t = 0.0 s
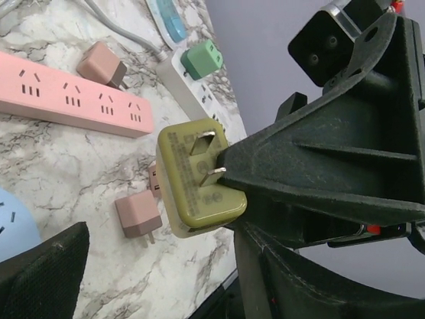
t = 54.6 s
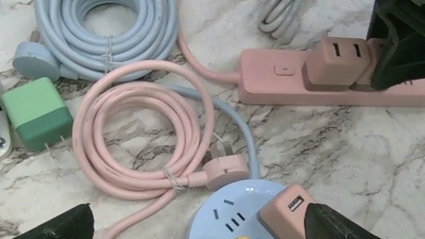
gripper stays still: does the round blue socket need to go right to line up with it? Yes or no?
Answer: no
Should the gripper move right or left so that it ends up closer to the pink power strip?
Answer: right
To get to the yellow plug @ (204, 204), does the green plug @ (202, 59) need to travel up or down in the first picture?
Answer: down
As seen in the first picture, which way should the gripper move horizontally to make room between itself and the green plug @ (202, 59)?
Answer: left
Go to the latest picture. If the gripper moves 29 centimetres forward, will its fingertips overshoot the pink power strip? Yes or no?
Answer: yes
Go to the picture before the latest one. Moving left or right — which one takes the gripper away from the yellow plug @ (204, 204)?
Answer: left
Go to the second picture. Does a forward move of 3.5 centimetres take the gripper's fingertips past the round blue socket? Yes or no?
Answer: no
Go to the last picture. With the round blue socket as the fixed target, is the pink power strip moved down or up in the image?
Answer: down
